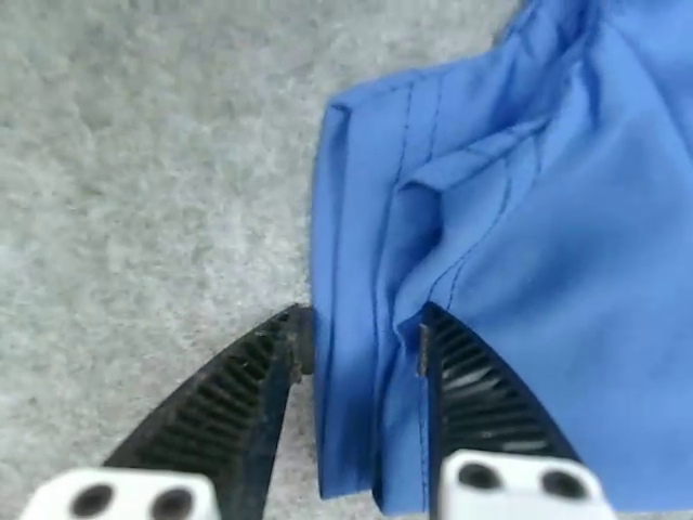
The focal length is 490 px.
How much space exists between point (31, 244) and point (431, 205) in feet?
0.296

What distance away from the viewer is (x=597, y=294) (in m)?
0.117

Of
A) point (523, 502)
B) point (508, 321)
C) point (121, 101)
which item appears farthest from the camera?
point (508, 321)

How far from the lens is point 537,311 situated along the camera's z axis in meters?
0.120

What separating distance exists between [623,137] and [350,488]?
11.2 centimetres

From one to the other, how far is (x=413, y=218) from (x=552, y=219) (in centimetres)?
3.2

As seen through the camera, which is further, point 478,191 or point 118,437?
point 118,437

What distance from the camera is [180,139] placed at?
10.2cm

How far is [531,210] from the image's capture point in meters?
0.111

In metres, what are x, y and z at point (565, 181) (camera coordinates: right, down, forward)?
(0.049, -0.016, 0.108)

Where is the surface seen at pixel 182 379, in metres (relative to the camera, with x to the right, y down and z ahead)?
(-0.041, 0.032, 0.129)

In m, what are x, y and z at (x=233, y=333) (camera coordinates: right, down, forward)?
(-0.027, 0.019, 0.123)

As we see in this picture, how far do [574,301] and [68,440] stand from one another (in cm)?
13.9

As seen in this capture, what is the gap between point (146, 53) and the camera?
9.5cm

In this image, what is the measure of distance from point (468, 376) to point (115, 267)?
8.2cm

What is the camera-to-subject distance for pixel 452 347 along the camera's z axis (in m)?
0.106

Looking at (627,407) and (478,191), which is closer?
(478,191)

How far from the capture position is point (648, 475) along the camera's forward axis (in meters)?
0.135

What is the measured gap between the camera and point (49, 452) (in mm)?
139

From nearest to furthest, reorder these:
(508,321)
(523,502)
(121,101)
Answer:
1. (523,502)
2. (121,101)
3. (508,321)

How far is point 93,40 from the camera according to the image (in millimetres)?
94

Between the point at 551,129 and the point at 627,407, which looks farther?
the point at 627,407
